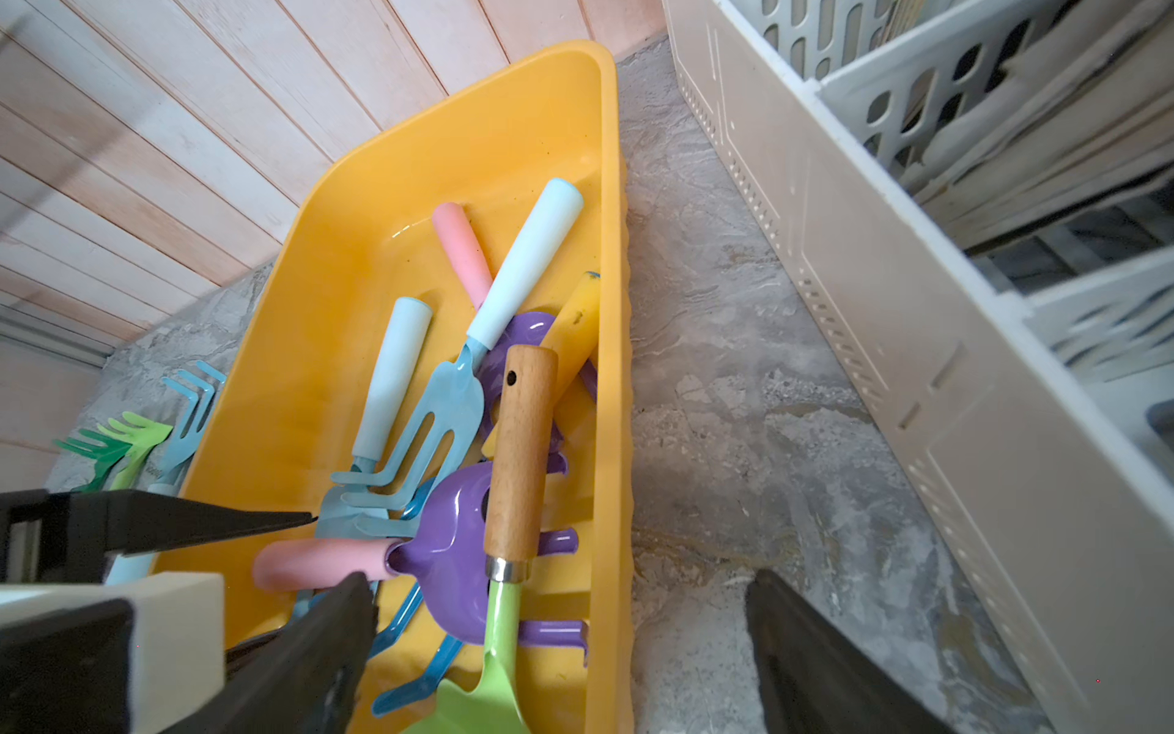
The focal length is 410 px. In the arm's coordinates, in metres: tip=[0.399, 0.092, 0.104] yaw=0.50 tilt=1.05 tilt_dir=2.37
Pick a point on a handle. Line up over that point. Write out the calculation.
Handle: pixel (556, 210)
Going straight down, the gripper lands at: (598, 598)
Error right in the image: about -0.037 m
Error up in the image: about 0.196 m
Image right, in the arm's axes = (cos(yaw), sin(yaw)) = (cos(0.50), sin(0.50)) = (0.878, 0.479)
Image up, in the arm's axes = (-sin(yaw), cos(yaw)) = (-0.479, 0.878)
Move = error right * image right + error up * image up = -0.037 * (0.878, 0.479) + 0.196 * (-0.479, 0.878) = (-0.126, 0.154) m
Target = tip + move = (0.399, 0.092) + (-0.126, 0.154) = (0.273, 0.246) m
Distance to move = sqrt((-0.126)^2 + 0.154^2) = 0.199 m
Lined up before moving (within 0.02 m)? 0.199 >= 0.02, so no
